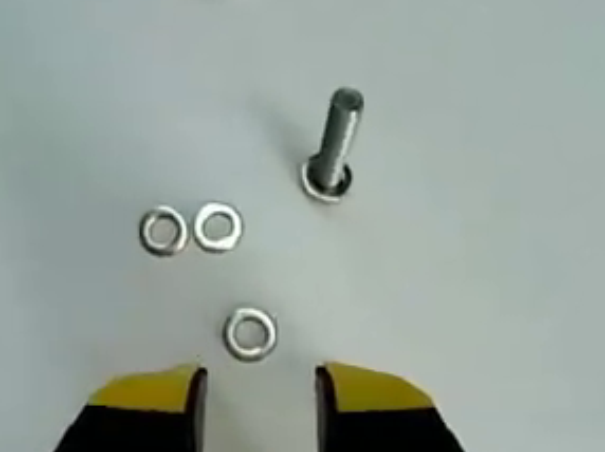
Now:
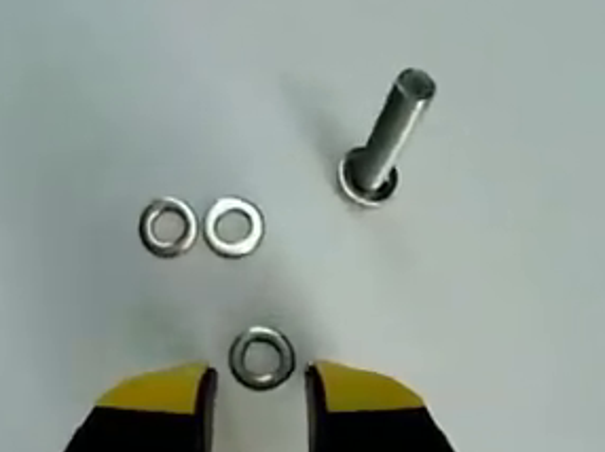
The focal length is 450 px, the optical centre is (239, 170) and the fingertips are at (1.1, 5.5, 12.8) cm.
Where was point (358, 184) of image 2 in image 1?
[318, 184]
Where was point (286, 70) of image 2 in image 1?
[252, 91]
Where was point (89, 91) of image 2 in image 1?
[82, 121]
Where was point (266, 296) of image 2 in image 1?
[250, 284]
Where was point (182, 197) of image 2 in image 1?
[173, 205]
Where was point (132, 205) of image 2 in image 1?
[129, 215]
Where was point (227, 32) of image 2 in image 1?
[199, 63]
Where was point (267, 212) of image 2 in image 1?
[245, 213]
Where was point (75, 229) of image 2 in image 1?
[80, 238]
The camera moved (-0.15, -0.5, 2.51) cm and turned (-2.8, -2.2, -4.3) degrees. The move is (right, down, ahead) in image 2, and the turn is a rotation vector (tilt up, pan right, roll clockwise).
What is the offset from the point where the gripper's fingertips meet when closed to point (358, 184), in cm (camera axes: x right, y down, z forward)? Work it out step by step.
Same point in image 1: (318, 184)
Lens distortion: too large to triangulate
Depth by eye: about 13.4 cm
Right of the camera = (x - centre x) * depth / focal length = (358 - 239) * 13.4 / 450 = 3.5 cm
Down from the camera = (y - centre y) * depth / focal length = (184 - 170) * 13.4 / 450 = 0.4 cm
From the fingertips = (right, down, depth) - fingertips = (3.5, 0.4, 13.4) - (1.1, 5.5, 12.8) = (2.4, -5.1, 0.6) cm
Between the fingers? no
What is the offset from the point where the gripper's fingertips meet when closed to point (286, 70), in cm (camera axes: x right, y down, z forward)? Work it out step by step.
Same point in image 1: (252, 91)
Lens distortion: small
Corrected for the turn = (252, 91) rotated by (2.8, 2.2, 4.3) degrees = (276, 70)
Disparity in x = 276 - 286 = -10 px
Pixels from centre = 276 - 239 = 37 px
Depth = (focal length * move right - pixels from centre * move ahead) / disparity = (450 * (-0.15) - 37 * 2.51) / (-10) = (-67.5 - 92.87) / (-10) = -160.37 / (-10) = 16.0 cm
Right of the camera = (x - centre x) * depth / focal length = (286 - 239) * 16.0 / 450 = 1.7 cm
Down from the camera = (y - centre y) * depth / focal length = (70 - 170) * 16.0 / 450 = -3.6 cm
From the fingertips = (right, down, depth) - fingertips = (1.7, -3.6, 16.0) - (1.1, 5.5, 12.8) = (0.6, -9.1, 3.2) cm
Between the fingers? no
